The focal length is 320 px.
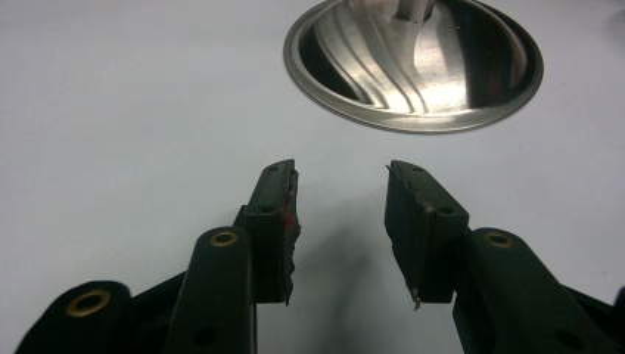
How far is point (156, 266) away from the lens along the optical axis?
115 millimetres

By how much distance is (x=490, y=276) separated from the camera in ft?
0.176

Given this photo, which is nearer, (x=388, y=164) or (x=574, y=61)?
(x=388, y=164)

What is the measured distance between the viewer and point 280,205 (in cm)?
7.0

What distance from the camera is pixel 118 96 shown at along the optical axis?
0.174 meters

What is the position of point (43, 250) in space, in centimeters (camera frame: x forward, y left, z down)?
(12.0, 10.2, 2.7)

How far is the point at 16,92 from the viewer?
0.179 meters

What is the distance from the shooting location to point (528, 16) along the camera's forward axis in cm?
20.7

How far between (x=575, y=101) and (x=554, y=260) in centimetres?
9.4

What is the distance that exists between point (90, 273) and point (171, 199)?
0.124ft

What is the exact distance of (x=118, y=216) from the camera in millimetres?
128

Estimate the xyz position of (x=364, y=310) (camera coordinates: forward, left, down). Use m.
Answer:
(0.104, -0.017, 0.043)

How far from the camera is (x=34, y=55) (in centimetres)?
20.1

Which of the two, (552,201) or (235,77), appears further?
(235,77)

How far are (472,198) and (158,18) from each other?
0.762 feet

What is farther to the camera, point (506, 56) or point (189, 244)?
point (506, 56)

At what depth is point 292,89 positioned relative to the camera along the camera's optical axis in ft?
0.564

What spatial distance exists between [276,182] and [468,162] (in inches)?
3.74

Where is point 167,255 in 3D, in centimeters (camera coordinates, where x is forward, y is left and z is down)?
(11.7, 5.3, 2.9)

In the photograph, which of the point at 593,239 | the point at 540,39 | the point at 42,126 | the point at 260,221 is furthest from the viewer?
the point at 540,39

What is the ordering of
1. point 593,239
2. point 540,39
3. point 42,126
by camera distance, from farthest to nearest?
1. point 540,39
2. point 42,126
3. point 593,239

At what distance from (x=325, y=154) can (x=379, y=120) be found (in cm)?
3.3

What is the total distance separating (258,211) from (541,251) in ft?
0.344
